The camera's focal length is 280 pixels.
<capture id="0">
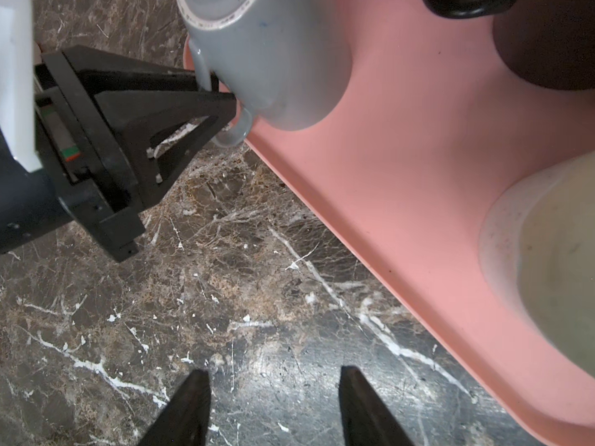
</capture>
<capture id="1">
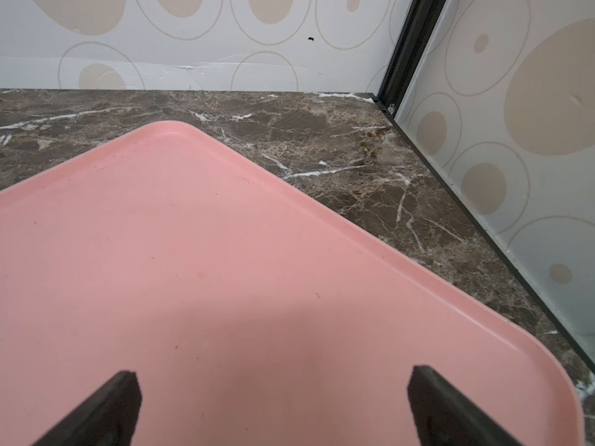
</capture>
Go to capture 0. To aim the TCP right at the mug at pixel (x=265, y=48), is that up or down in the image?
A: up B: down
A
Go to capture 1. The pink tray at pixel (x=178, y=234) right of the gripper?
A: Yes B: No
B
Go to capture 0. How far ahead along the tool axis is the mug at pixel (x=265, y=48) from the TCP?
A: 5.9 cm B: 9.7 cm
B
